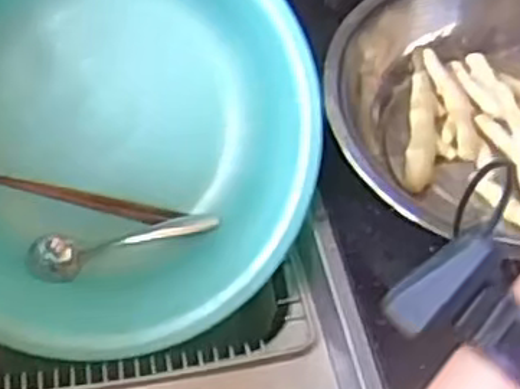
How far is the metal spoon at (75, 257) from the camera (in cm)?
83.5
